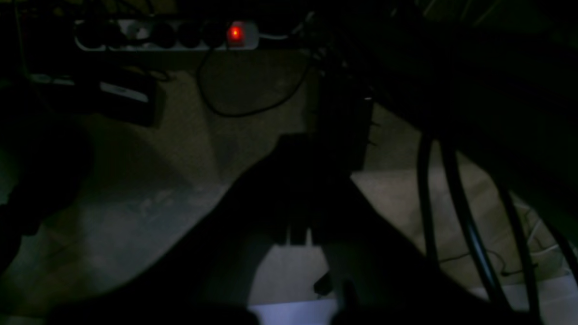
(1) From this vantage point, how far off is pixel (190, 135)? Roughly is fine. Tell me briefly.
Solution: The depth at pixel (190, 135) is 26 inches.
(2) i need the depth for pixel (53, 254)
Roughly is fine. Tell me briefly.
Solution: Pixel (53, 254) has a depth from the camera of 34 inches.
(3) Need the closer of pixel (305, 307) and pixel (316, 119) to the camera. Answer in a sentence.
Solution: Of the two, pixel (305, 307) and pixel (316, 119), the one nearest the camera is pixel (316, 119).
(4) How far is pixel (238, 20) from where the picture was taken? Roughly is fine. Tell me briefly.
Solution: Pixel (238, 20) sits 17 inches from the camera.
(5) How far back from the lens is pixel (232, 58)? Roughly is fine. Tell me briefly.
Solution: From the lens, pixel (232, 58) is about 22 inches away.
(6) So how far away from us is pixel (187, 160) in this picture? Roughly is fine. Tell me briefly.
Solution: Pixel (187, 160) has a depth from the camera of 27 inches.
